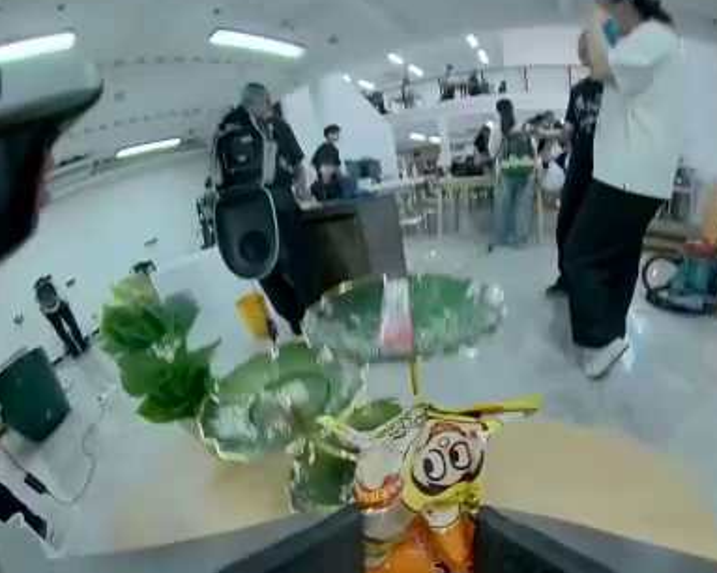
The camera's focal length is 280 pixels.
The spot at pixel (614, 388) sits 0.82 meters from the camera.
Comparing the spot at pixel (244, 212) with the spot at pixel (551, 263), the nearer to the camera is the spot at pixel (244, 212).
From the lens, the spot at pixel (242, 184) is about 1.40 meters away.
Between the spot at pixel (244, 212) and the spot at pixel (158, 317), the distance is 1.03 meters.
